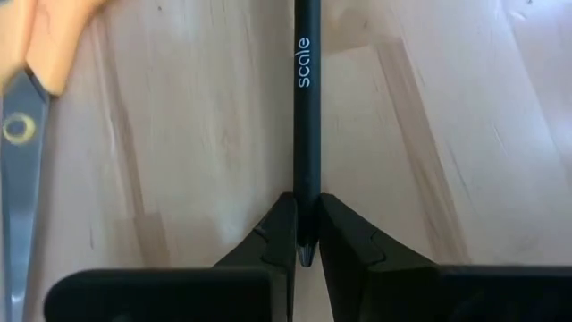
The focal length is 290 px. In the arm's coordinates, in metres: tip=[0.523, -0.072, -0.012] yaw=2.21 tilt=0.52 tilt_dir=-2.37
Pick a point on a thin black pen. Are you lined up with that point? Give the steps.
Thin black pen: pixel (305, 107)
Where the gripper would land: (313, 209)
Error right in the image ≈ -0.002 m
Error up in the image ≈ 0.035 m
Image right, in the arm's axes = (cos(yaw), sin(yaw)) = (cos(2.21), sin(2.21)) = (-0.597, 0.803)
Image up, in the arm's axes = (-sin(yaw), cos(yaw)) = (-0.803, -0.597)
Move = error right * image right + error up * image up = -0.002 * (-0.597, 0.803) + 0.035 * (-0.803, -0.597) = (-0.027, -0.023) m
Target = tip + move = (0.523, -0.072) + (-0.027, -0.023) = (0.496, -0.095) m
Distance to move = sqrt((-0.027)^2 + (-0.023)^2) = 0.035 m
Lined up (within 0.02 m)? 0.035 >= 0.02, so no
